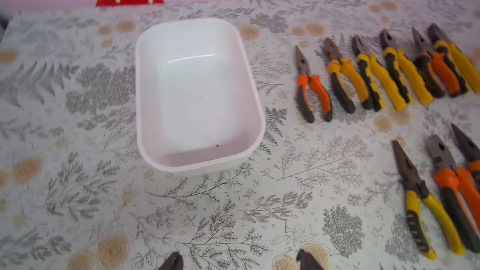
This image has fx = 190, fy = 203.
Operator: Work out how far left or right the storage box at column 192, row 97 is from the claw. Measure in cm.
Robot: 9.4 centimetres to the left
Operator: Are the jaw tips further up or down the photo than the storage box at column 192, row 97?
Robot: down
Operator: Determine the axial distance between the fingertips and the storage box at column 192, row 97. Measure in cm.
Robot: 27.4 centimetres
